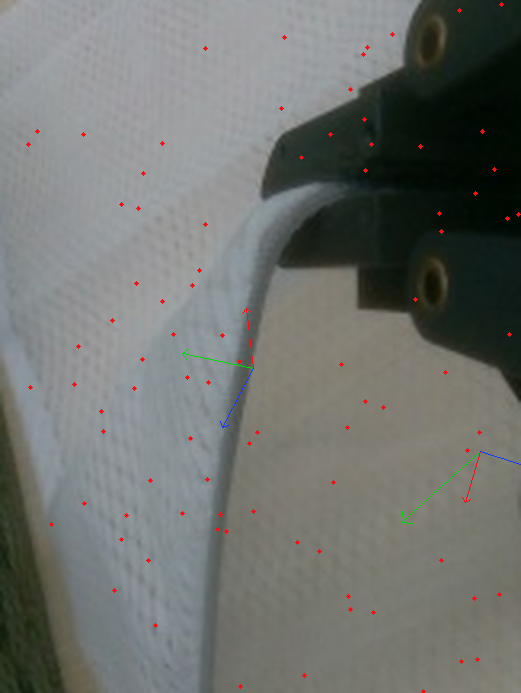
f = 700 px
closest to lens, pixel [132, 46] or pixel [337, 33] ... pixel [337, 33]
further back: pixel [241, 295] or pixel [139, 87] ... pixel [139, 87]
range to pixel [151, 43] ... 318mm
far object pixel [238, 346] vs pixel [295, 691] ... pixel [295, 691]
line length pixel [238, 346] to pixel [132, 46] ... 267mm
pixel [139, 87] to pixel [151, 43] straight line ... 24mm
